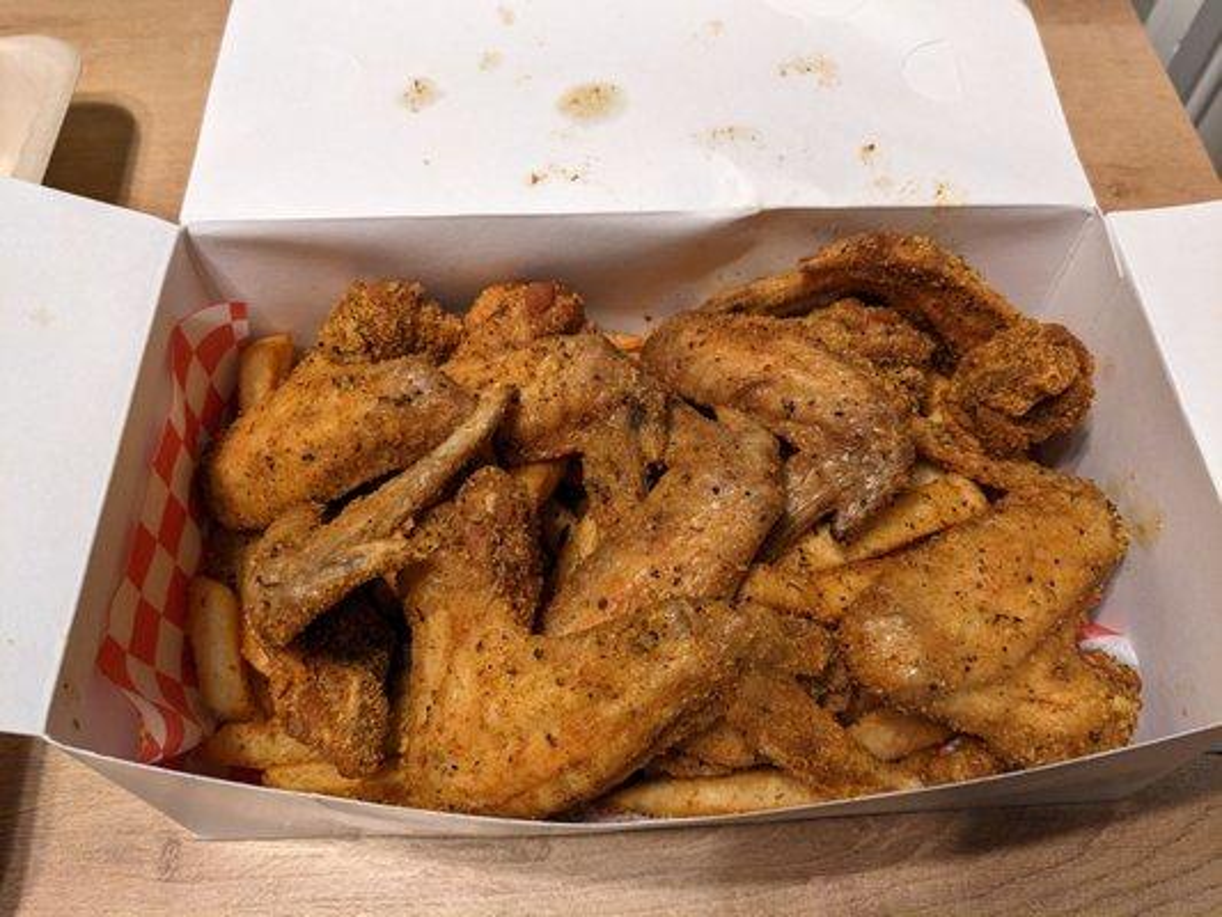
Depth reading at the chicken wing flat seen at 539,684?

~12.4 inches.

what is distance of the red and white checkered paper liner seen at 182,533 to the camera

~14.1 inches.

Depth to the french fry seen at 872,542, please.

~14.0 inches.

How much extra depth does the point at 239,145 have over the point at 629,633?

~2.3 inches.

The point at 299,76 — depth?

~15.0 inches.

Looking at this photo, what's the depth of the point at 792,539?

~13.8 inches.

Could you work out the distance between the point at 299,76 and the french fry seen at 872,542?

~7.0 inches.

